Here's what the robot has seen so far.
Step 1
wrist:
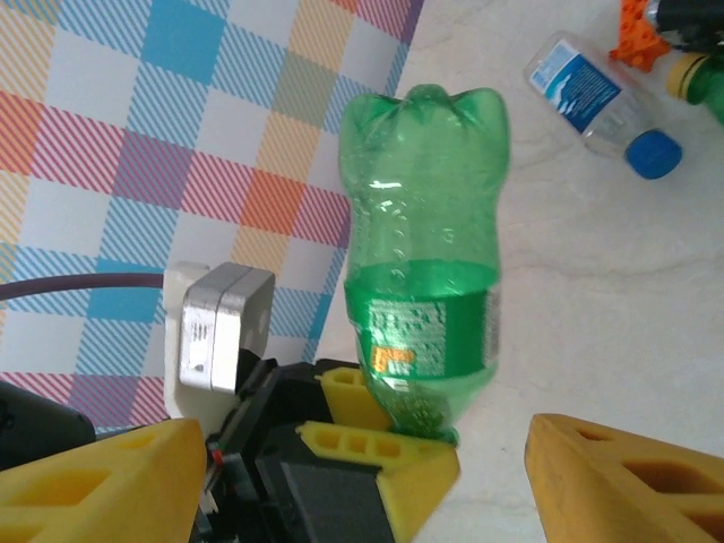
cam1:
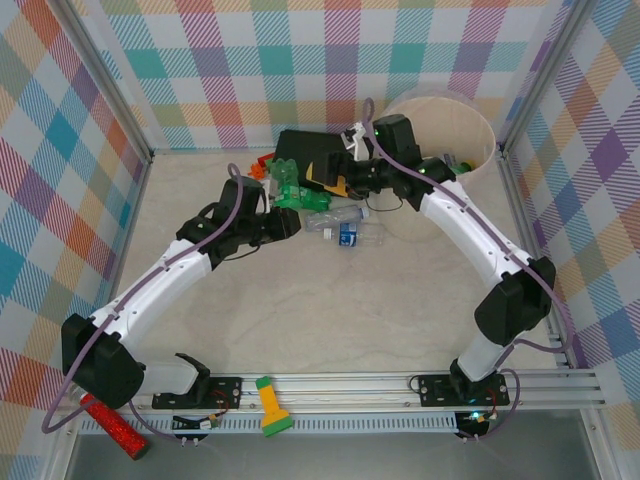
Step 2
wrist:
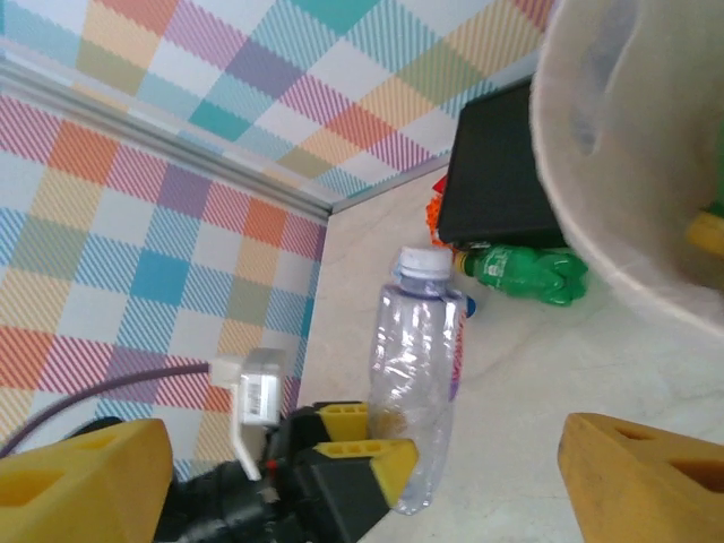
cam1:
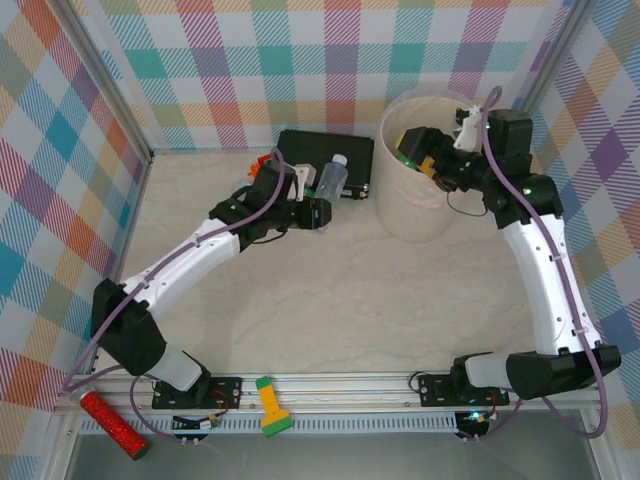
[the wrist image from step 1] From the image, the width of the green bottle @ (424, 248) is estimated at 2.2 inches.
